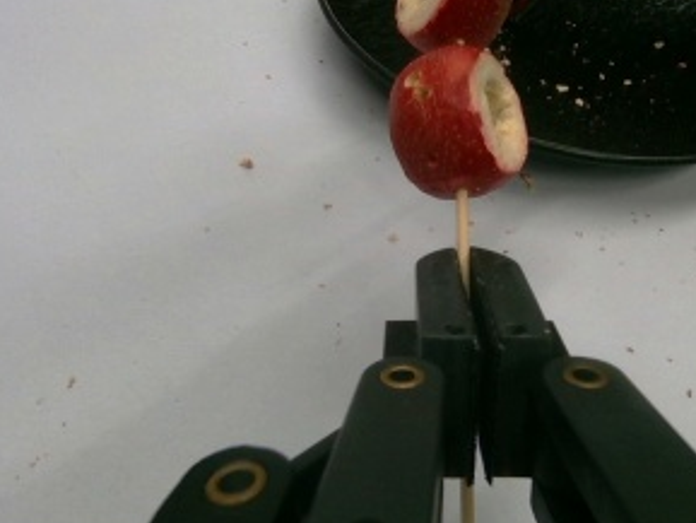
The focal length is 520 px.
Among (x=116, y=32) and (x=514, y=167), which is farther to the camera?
(x=116, y=32)

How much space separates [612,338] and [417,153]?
9.2 centimetres

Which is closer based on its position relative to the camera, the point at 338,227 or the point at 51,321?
the point at 51,321

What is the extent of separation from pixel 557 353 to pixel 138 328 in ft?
0.36

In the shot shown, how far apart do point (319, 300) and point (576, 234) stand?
0.290ft

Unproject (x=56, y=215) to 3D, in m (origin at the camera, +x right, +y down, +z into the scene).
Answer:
(-0.086, -0.014, 0.166)

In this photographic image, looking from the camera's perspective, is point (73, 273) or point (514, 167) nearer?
point (514, 167)

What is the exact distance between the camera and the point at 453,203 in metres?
0.17

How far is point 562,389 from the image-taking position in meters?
0.07

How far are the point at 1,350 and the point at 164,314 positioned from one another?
0.126 ft

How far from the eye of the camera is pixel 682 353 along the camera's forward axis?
14.2 centimetres

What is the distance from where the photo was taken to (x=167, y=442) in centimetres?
12.8

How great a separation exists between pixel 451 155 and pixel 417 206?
0.08 metres

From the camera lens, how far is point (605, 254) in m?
0.16

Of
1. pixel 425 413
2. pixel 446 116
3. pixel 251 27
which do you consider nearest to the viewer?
pixel 425 413

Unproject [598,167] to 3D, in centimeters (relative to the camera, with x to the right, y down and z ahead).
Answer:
(9.4, -3.5, 18.6)

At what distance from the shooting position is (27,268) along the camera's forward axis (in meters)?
0.15

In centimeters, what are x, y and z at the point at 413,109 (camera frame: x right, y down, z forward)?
(1.2, -2.7, 9.2)

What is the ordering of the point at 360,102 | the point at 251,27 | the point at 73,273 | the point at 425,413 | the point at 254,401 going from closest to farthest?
the point at 425,413, the point at 254,401, the point at 73,273, the point at 360,102, the point at 251,27

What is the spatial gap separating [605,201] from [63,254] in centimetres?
17.3

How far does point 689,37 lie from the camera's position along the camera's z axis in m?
0.22

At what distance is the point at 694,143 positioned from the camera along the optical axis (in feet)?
0.54

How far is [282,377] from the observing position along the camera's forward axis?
0.14 metres
